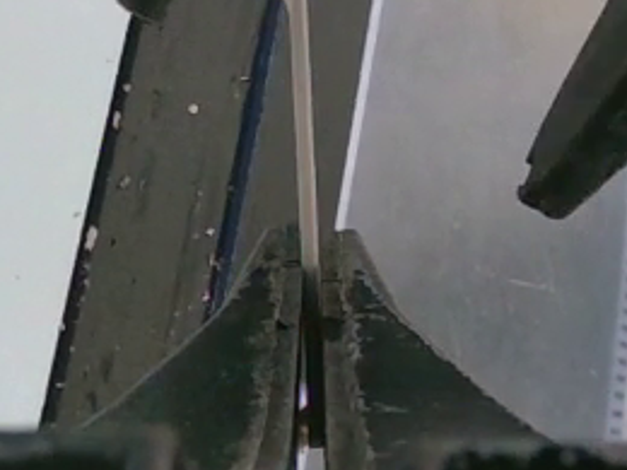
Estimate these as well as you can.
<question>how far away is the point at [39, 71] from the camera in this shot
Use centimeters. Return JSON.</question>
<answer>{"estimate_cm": 29.0}</answer>
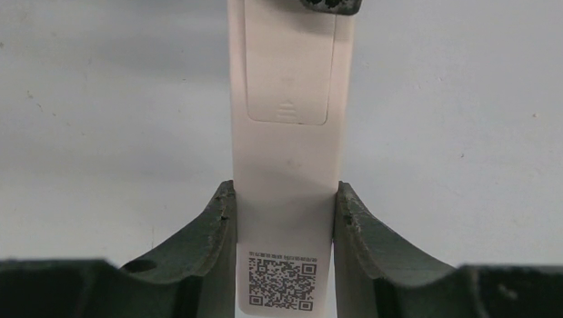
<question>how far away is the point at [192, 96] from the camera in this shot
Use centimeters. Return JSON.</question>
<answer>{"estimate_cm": 28.1}</answer>
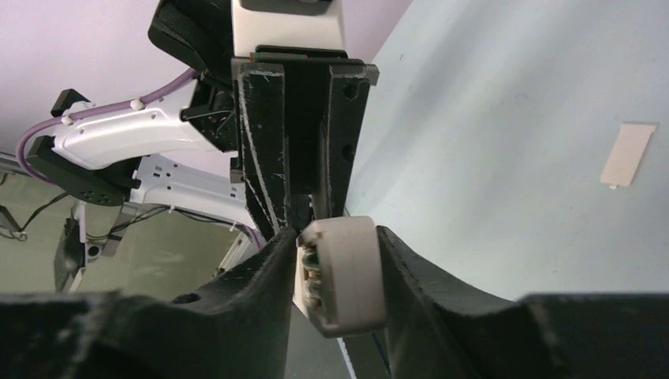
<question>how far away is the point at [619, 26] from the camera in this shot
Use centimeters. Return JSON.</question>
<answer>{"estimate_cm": 36.1}</answer>
